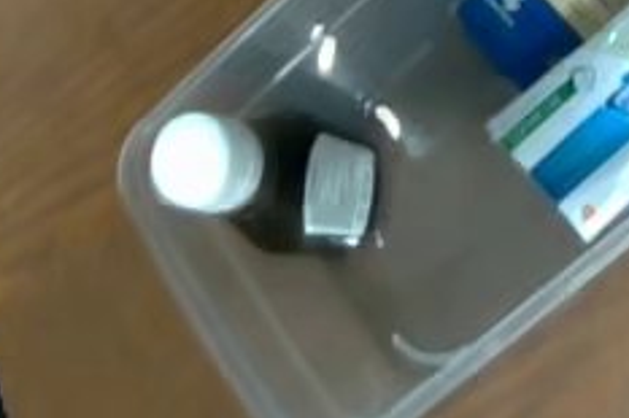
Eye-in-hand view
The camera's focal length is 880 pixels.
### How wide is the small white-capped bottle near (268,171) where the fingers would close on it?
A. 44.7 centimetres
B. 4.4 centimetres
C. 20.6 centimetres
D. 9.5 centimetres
B

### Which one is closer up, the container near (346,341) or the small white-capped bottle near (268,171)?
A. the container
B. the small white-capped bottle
B

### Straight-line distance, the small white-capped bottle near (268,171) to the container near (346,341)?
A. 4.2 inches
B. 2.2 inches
A

